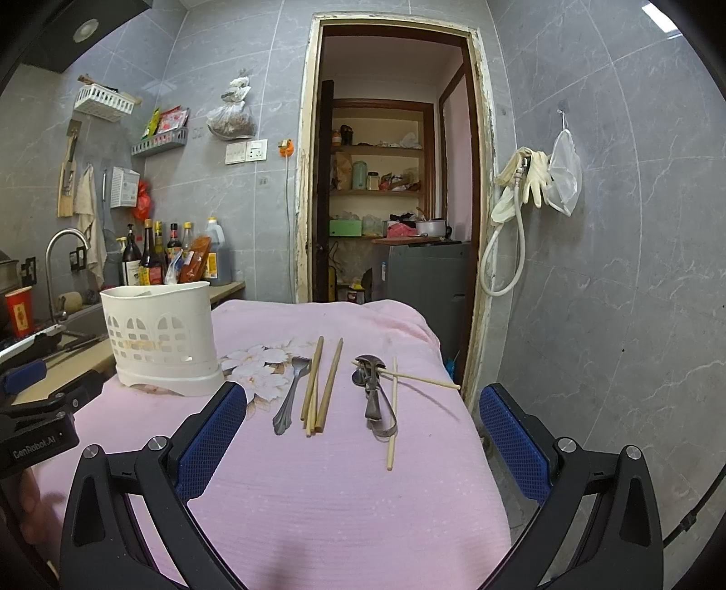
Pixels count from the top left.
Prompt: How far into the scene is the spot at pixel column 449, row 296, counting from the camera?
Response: 143.4 centimetres

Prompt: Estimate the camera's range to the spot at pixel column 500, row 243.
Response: 98.2 centimetres

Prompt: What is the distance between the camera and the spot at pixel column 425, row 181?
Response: 212.3 centimetres

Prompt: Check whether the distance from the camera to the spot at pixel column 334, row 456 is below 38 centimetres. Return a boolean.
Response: true

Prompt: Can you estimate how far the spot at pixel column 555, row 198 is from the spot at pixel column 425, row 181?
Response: 165.5 centimetres

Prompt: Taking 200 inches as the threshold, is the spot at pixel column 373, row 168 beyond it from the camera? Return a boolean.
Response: false

